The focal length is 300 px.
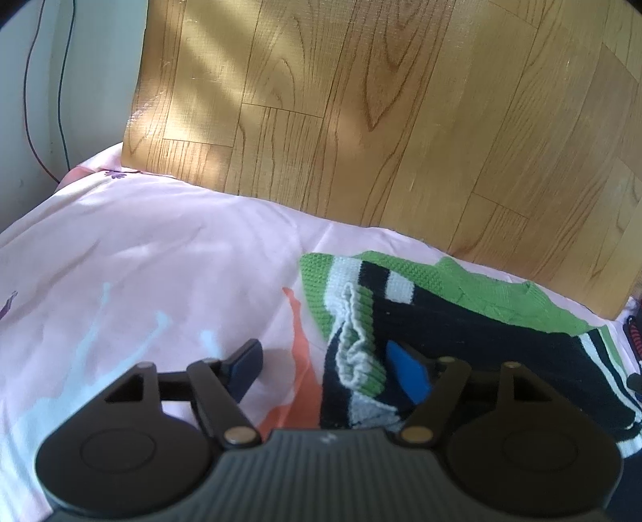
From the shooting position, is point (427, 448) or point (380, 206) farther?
point (380, 206)

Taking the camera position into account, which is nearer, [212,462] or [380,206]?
[212,462]

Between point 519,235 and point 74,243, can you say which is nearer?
point 74,243

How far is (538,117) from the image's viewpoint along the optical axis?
222 millimetres

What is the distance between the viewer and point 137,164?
29.0cm

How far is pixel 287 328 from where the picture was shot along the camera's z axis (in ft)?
0.603

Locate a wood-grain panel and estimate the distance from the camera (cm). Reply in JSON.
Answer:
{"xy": [361, 121], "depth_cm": 26.6}

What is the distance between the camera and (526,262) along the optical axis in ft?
1.073

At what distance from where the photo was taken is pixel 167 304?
16.9cm

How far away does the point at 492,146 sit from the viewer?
0.839 feet

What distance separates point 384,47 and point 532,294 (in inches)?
11.81

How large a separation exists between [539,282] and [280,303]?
13.88 inches

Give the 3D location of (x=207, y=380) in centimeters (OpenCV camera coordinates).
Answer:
(-3.7, 3.1, 8.3)

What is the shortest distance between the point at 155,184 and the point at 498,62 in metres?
0.380

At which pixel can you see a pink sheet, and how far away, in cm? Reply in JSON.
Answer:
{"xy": [161, 261], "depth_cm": 19.6}

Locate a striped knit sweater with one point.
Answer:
(462, 321)

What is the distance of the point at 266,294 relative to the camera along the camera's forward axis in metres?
0.202

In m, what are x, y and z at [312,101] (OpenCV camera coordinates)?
(-0.014, -0.173, 0.259)

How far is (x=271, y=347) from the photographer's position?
169mm

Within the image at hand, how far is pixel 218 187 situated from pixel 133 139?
0.132 m
